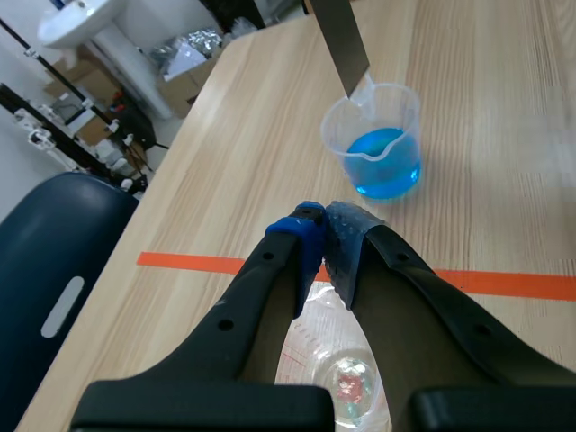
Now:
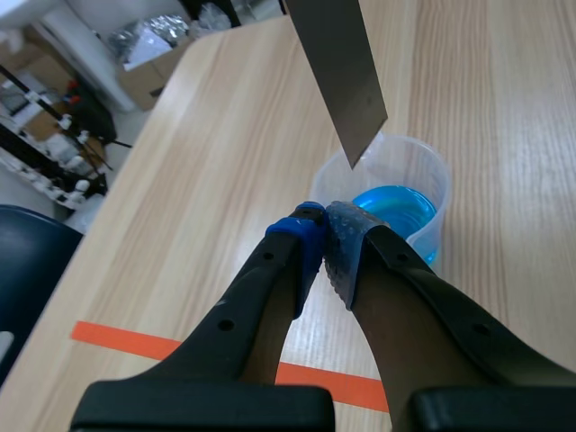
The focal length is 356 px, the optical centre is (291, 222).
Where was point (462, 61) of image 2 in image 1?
[450, 40]
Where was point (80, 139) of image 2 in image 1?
[126, 141]
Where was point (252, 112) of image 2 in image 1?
[279, 92]
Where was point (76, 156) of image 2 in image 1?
[121, 158]
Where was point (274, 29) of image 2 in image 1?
[297, 29]
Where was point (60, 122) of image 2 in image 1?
[110, 126]
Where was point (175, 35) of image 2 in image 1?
[209, 47]
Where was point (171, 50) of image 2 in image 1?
[206, 61]
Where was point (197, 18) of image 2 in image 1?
[230, 31]
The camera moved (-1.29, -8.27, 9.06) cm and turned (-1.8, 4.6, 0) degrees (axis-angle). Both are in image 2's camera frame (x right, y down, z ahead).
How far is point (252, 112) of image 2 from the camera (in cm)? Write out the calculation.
Same point in image 1: (279, 92)
Lens distortion: small
Corrected for the turn = (279, 92) rotated by (1.8, -4.6, 0) degrees = (250, 78)
Shift in y = 78 - 112 = -34 px
Pixels from centre = 78 - 222 = -144 px
Depth = (focal length * move down - pixels from centre * move ahead) / shift = (356 * (-8.27) - (-144) * 9.06) / (-34) = (-2944.12 - (-1304.64)) / (-34) = -1639.48 / (-34) = 48.2 cm
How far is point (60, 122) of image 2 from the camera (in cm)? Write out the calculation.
Same point in image 1: (110, 126)
Lens distortion: small
Corrected for the turn = (110, 126) rotated by (1.8, -4.6, 0) degrees = (70, 109)
Shift in y = 109 - 122 = -13 px
Pixels from centre = 109 - 222 = -113 px
Depth = (focal length * move down - pixels from centre * move ahead) / shift = (356 * (-8.27) - (-113) * 9.06) / (-13) = (-2944.12 - (-1023.78)) / (-13) = -1920.34 / (-13) = 147.7 cm
